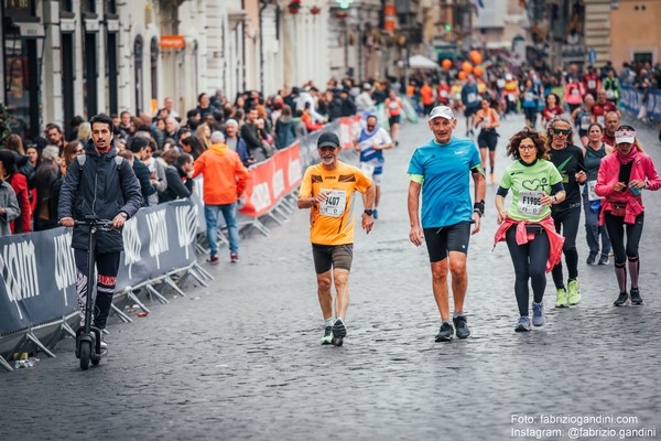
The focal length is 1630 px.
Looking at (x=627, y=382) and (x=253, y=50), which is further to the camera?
(x=253, y=50)

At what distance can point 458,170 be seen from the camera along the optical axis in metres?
12.5

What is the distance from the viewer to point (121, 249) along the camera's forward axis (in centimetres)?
1236

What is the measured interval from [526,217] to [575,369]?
2.23 m

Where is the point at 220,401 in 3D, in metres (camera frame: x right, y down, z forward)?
(-0.70, 1.15, 10.36)

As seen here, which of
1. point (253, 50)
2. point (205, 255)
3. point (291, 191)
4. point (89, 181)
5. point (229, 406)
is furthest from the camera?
point (253, 50)

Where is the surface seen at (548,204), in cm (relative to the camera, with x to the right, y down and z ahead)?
(171, -13, 1279)

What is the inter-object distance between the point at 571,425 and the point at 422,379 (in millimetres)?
1841

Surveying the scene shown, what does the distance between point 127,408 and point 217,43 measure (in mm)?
36376

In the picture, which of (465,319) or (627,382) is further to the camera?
(465,319)

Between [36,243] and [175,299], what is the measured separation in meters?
3.79

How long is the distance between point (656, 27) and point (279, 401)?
214 ft

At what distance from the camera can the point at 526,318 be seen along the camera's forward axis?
12.8 meters

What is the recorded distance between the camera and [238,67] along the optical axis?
51000 millimetres

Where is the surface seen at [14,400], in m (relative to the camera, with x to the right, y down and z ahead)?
(-2.10, 1.20, 10.84)

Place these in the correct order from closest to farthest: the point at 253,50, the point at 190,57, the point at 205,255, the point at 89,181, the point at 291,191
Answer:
the point at 89,181
the point at 205,255
the point at 291,191
the point at 190,57
the point at 253,50

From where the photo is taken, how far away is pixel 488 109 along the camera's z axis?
99.0 feet

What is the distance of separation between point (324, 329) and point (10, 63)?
48.4ft

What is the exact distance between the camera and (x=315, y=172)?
12953mm

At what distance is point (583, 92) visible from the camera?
5222 centimetres

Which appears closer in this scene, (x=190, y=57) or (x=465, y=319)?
(x=465, y=319)

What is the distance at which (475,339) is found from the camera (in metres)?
12.5

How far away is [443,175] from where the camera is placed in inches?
492
